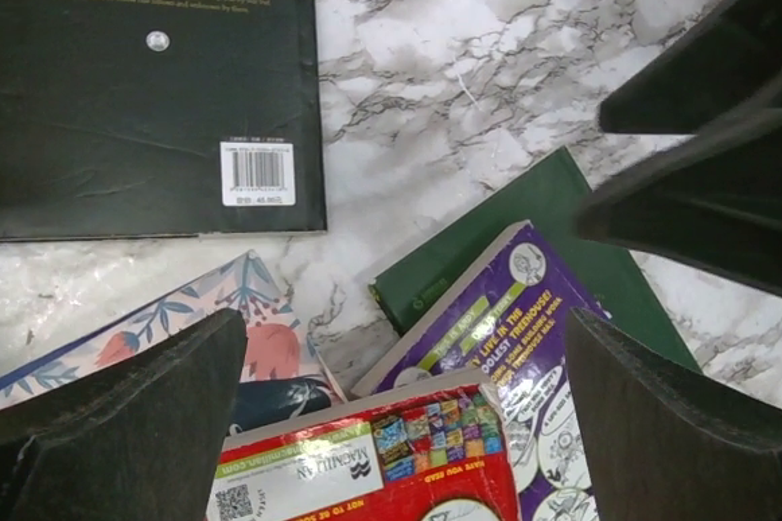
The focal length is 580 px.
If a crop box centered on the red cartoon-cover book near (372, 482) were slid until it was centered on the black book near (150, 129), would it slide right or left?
Left.

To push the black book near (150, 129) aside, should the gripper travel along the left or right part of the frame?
Left.

